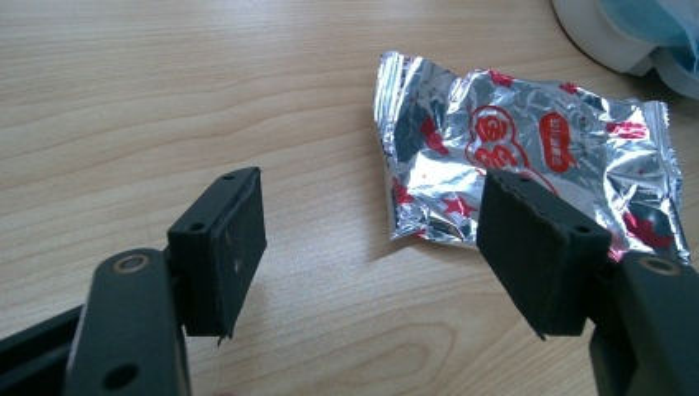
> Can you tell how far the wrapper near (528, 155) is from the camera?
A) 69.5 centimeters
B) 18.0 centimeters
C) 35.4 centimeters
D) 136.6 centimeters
B
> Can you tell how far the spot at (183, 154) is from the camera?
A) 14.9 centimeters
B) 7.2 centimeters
A
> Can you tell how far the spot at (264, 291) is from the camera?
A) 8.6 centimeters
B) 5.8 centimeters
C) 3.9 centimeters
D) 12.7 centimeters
D
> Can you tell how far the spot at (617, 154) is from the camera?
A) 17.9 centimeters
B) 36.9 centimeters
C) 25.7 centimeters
A
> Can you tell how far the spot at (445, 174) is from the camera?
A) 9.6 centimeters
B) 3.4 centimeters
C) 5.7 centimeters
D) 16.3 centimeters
D
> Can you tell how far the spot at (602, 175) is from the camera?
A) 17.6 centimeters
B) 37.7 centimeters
A
